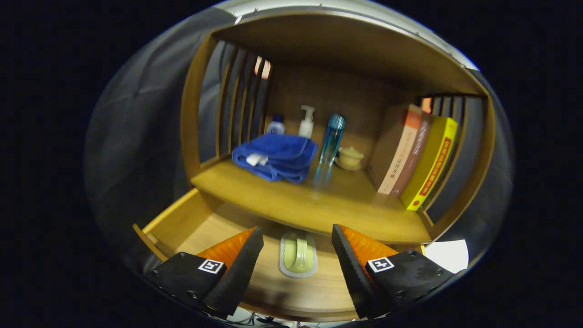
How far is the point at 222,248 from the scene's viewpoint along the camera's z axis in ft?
0.303

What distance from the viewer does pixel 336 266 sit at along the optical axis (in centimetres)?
24.3

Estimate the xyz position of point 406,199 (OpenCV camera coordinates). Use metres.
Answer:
(0.291, 0.089, 0.304)

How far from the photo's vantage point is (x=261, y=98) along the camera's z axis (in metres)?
0.452

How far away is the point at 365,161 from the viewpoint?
1.671 ft

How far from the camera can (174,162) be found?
70.0cm

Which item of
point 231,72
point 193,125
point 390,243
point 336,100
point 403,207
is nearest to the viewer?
point 390,243

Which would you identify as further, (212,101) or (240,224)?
(212,101)

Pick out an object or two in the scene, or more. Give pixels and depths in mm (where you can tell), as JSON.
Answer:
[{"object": "open drawer", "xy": [182, 223], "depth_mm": 234}, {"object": "countertop", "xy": [314, 205], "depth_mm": 280}, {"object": "pale green dish", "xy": [298, 254]}]

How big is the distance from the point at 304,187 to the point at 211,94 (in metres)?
0.930

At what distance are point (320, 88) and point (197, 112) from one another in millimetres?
401

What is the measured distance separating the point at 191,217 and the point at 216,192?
0.111 metres

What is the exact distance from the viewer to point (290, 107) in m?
0.496

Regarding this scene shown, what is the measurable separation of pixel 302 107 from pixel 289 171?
0.281 meters

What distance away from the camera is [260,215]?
9.51 inches

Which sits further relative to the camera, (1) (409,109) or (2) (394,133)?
(2) (394,133)

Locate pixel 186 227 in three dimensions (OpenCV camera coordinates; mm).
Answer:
(-247, 148, 246)

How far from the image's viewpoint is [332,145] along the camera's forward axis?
0.466m
